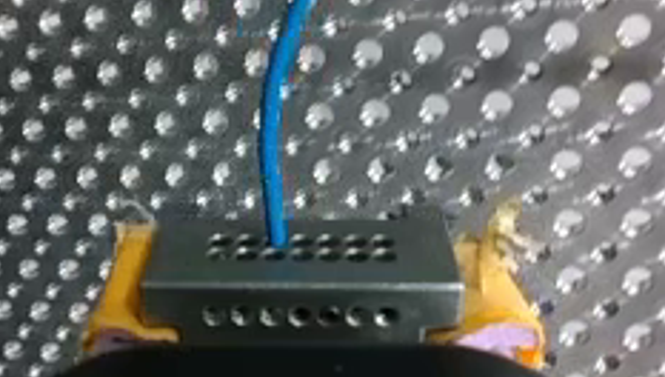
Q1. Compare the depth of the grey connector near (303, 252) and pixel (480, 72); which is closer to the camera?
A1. the grey connector near (303, 252)

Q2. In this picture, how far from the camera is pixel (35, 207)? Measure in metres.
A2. 0.349 metres

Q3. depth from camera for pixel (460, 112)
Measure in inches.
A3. 11.0 inches

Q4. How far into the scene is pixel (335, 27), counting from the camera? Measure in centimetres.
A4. 28.3 centimetres

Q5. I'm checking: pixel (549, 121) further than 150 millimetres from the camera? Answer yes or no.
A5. yes

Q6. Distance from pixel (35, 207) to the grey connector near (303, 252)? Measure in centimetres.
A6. 25.7 centimetres

